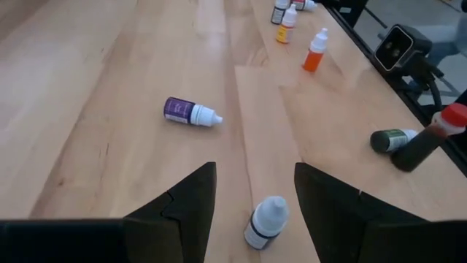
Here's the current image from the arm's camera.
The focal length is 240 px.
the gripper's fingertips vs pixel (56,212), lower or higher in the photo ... higher
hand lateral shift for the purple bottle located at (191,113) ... left: 4.8 cm
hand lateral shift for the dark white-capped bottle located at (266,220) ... right: 0.7 cm
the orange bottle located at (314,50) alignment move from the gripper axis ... right: 8.3 cm, up: 5.2 cm
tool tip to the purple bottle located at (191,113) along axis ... 9.9 cm
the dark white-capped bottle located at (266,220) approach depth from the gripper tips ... 0.7 cm
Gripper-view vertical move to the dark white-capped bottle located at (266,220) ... down
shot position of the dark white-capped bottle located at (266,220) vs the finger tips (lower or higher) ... lower
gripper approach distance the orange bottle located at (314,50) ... 19.9 cm
